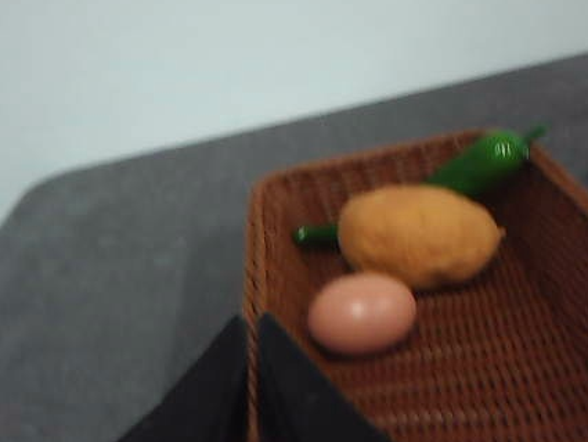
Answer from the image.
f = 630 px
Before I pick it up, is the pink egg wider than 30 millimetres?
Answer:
Yes.
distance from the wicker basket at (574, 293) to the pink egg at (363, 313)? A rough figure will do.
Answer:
112 millimetres.
